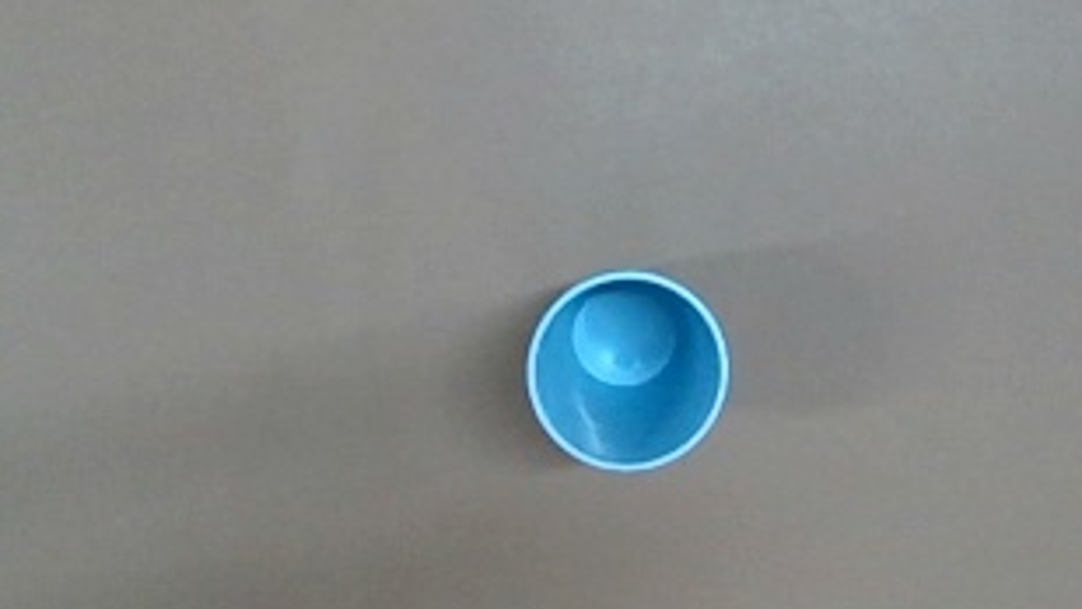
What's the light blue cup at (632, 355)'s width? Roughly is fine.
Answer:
Approx. 0.09 m.
